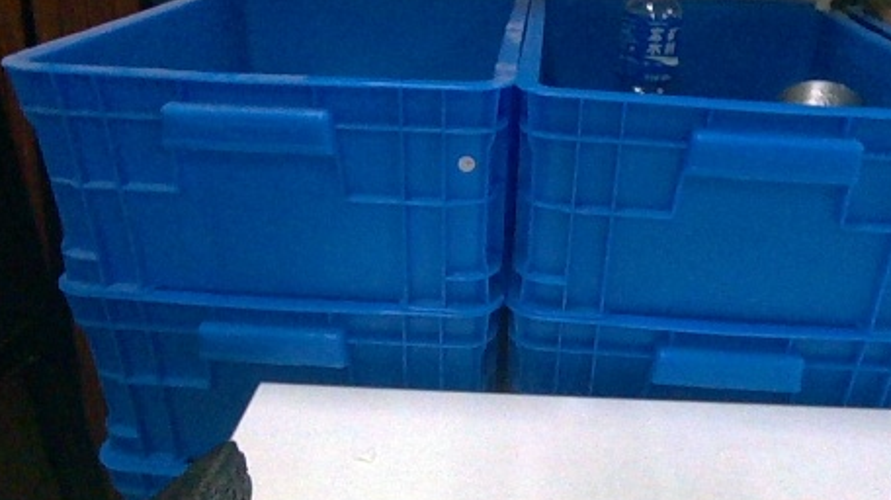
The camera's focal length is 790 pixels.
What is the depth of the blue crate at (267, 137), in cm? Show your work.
True size ≈ 29.4 cm
Edge pixels: (34, 123), (506, 152)
Size in the image = √((506 − 34)² + (152 − 123)²) = 473 px
Depth = focal length × true size / size in the image = 790 × 29.4 / 473 = 49.1 cm
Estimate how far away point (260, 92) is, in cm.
46.8
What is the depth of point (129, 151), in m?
0.494
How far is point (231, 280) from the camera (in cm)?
53.8
